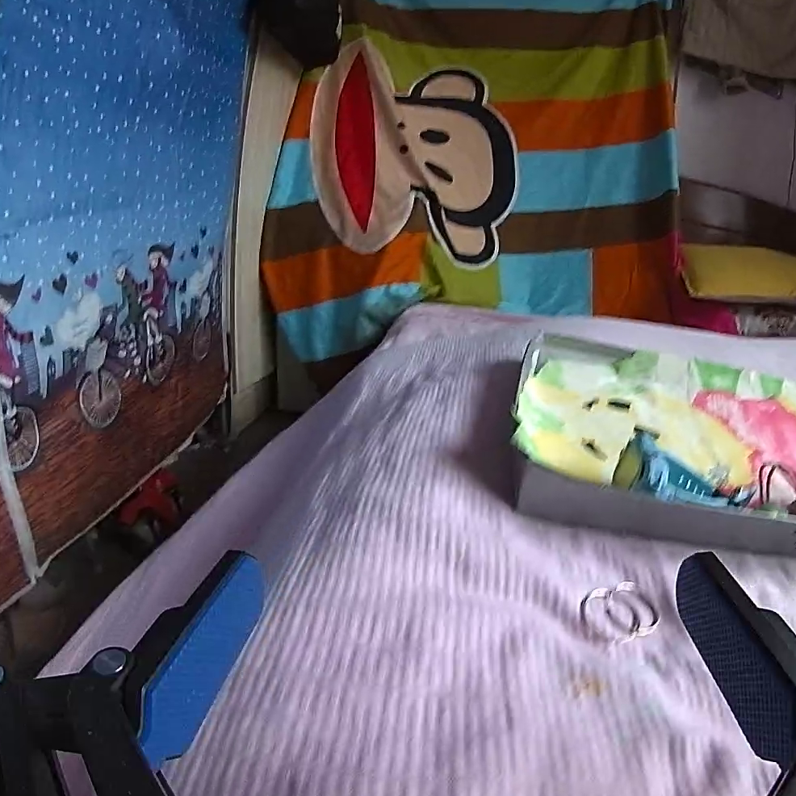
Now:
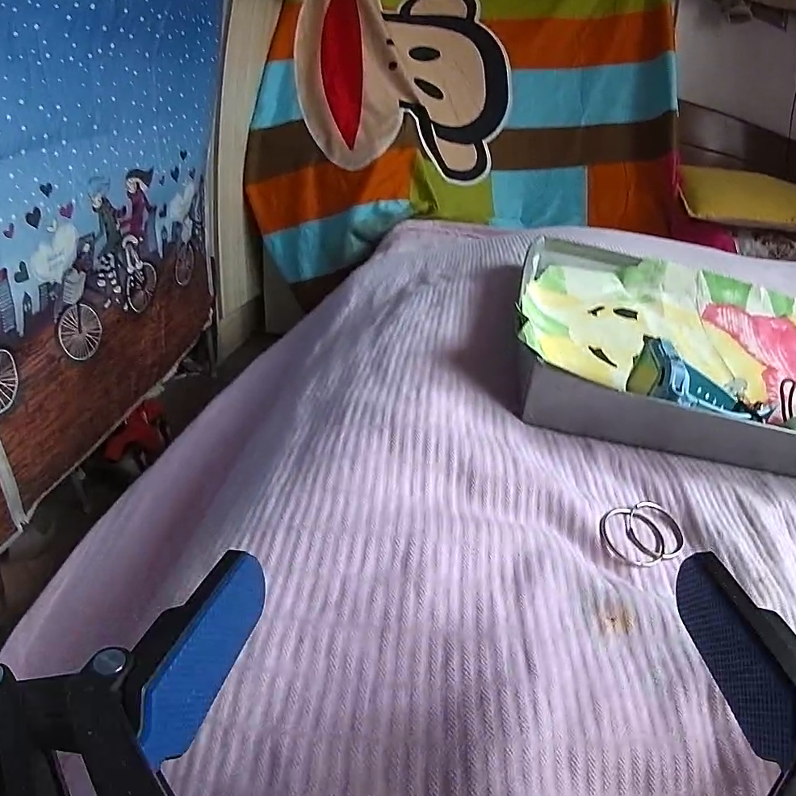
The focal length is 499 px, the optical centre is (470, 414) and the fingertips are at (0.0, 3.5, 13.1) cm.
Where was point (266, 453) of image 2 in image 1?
[283, 535]
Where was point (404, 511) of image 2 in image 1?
[407, 594]
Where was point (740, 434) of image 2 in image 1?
[717, 521]
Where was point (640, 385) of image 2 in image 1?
[624, 478]
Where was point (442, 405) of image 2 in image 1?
[444, 500]
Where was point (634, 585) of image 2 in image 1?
[609, 657]
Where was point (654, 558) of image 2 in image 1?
[630, 635]
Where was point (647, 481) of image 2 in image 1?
[627, 565]
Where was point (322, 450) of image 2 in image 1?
[337, 538]
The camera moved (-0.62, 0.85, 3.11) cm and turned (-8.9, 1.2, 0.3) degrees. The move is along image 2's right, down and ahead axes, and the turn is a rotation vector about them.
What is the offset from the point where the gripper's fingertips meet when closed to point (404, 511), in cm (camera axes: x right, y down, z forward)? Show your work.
In image 1: (407, 594)
Lens distortion: small
With the camera's turn undone = (407, 594) rotated by (8.9, -1.2, -0.3) degrees = (400, 511)
Parallax in x = 400 - 404 = -4 px, too small to triangulate
Depth by eye ≈ 17.5 cm
Right of the camera = (x - centre x) · depth / focal length = (404 - 470) · 17.5 / 499 = -2.3 cm
Down from the camera = (y - centre y) · depth / focal length = (511 - 414) · 17.5 / 499 = 3.4 cm
Offset = (right, down, depth) - fingertips = (-2.3, 3.4, 17.5) - (0.0, 3.5, 13.1) = (-2.3, -0.1, 4.4) cm
If I closed now, would that point be between the fingertips? no
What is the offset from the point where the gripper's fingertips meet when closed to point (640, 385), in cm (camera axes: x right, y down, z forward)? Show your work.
In image 1: (624, 478)
Lens distortion: small
With the camera's turn undone = (624, 478) rotated by (8.9, -1.2, -0.3) degrees = (612, 399)
Parallax in x = 612 - 640 = -28 px
Pixels from centre = 612 - 470 = 142 px
Depth = (focal length · move right - pixels from centre · move ahead) / parallax = (499 · (-0.62) - 142 · 3.11) / (-28) = (-309.38 - 441.62) / (-28) = -751 / (-28) = 26.8 cm
Right of the camera ≈ 9.5 cm
Down from the camera ≈ -1.6 cm
Offset = (right, down, depth) - fingertips = (9.5, -1.6, 26.8) - (0.0, 3.5, 13.1) = (9.5, -5.1, 13.7) cm
If I closed now, would that point be between the fingertips? no
